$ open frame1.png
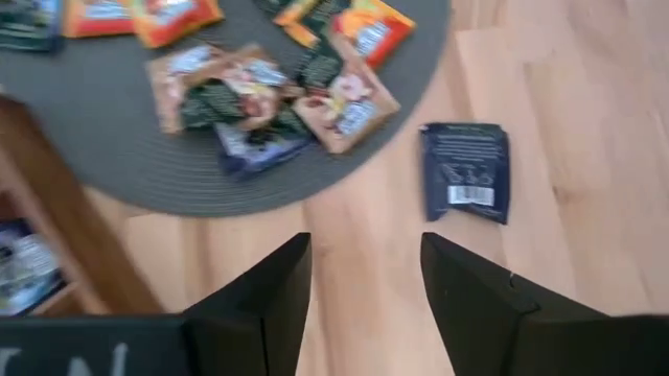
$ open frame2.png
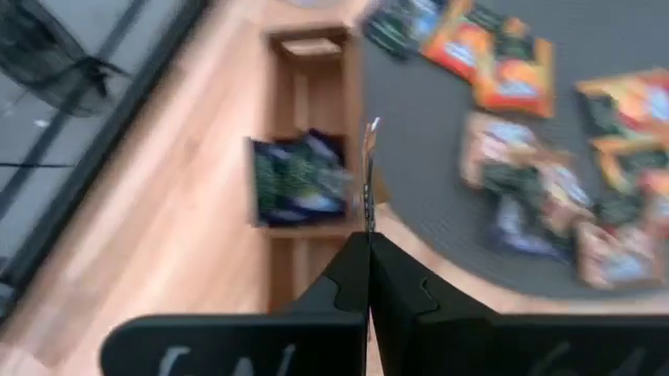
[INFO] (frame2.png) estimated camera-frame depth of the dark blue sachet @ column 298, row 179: 25.9 centimeters.
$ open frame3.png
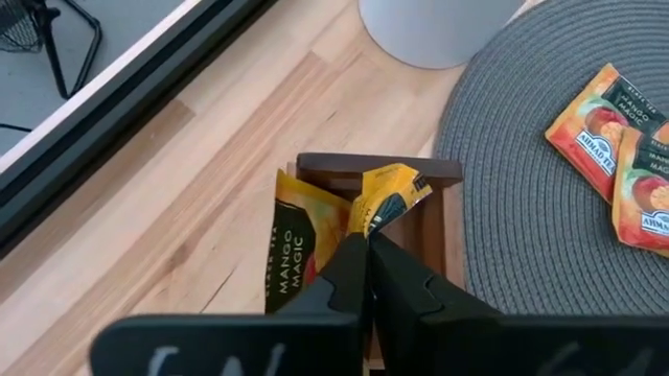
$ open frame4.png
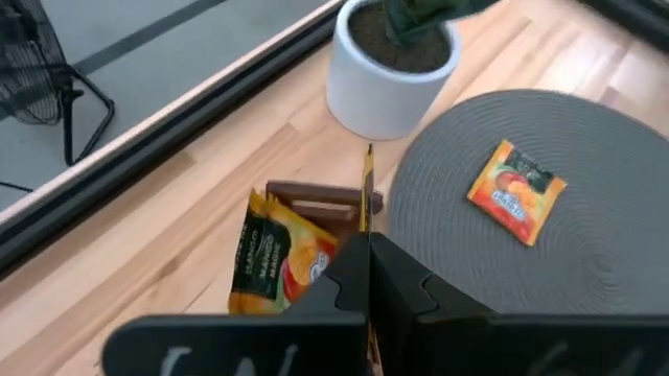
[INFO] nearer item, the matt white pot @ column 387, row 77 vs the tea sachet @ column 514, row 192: The matt white pot.
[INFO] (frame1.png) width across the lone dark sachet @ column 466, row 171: 6.1 centimeters.
